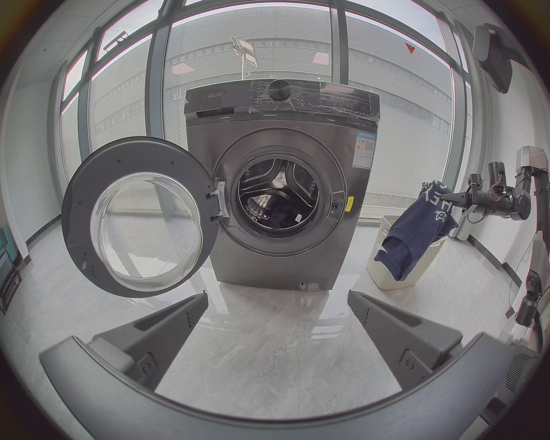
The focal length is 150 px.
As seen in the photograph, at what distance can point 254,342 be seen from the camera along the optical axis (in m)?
0.47

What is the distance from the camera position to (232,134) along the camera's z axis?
386mm

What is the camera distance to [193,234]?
1.198 ft

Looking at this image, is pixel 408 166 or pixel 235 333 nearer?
pixel 235 333

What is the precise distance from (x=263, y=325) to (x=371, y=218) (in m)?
1.37

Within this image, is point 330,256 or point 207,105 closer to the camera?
point 207,105

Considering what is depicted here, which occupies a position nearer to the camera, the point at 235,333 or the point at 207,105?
the point at 207,105

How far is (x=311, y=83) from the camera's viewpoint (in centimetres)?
30.6

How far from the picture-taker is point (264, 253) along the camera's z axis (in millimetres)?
585

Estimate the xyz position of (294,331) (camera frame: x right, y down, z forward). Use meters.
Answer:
(0.079, 0.458, 0.518)

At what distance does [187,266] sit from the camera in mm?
357

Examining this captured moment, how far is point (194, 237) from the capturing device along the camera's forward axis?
36.7cm

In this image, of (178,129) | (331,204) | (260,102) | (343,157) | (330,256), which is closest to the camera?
(260,102)

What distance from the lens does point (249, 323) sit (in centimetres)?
54.5

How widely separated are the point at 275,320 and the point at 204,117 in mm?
790

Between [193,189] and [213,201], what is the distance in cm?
7.7

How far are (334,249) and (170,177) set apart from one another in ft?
1.93

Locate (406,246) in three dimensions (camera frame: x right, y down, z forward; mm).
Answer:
(322, 67, 288)

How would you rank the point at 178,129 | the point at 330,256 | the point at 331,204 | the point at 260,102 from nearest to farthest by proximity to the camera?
1. the point at 260,102
2. the point at 331,204
3. the point at 330,256
4. the point at 178,129

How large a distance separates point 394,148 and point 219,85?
1.42m

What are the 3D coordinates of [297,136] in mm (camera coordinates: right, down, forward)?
(63, -233, 383)

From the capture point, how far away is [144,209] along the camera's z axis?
0.28 metres

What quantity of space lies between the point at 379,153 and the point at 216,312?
62.98 inches
